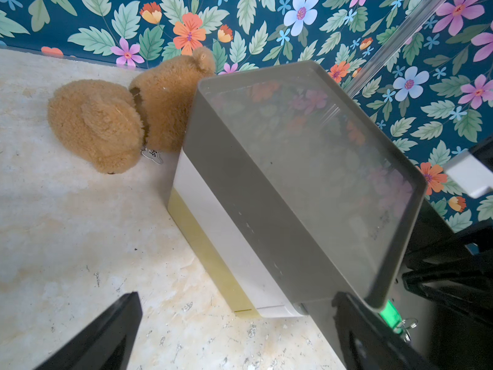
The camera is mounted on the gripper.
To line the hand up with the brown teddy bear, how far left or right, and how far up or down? Correction is 6.1 inches left and 1.8 inches up.
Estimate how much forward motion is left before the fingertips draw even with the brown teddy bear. 7.0 inches more.
